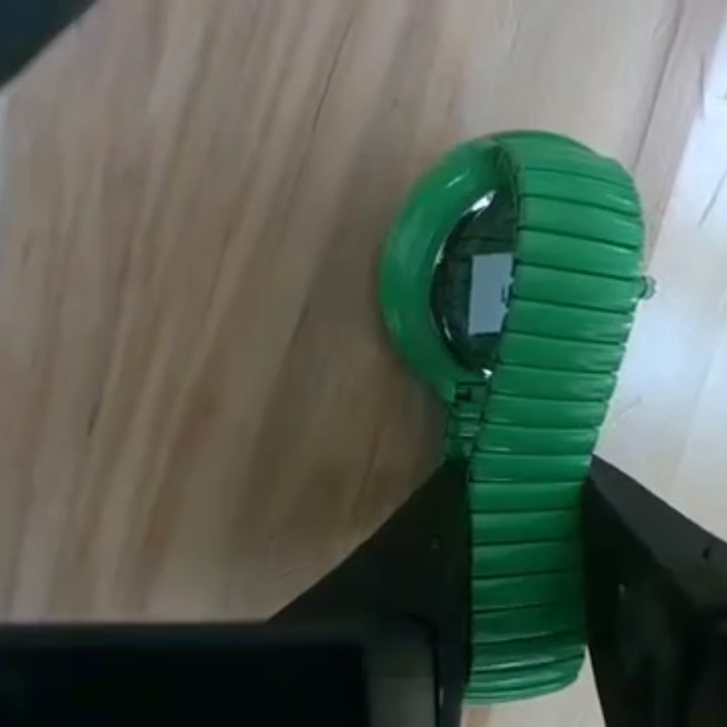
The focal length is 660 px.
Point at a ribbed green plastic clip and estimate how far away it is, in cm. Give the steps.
Location: (517, 384)
Edges: (496, 133), (565, 688)
Span in pixels = sqrt((565 - 496)^2 + (688 - 133)^2) = 559 px
Real span ≈ 7.8 cm
Distance = focal length * real span / span in pixels = 660 * 7.8 / 559 = 9.2 cm
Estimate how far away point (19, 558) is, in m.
0.09
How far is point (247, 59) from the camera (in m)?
0.09
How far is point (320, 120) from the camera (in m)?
0.09
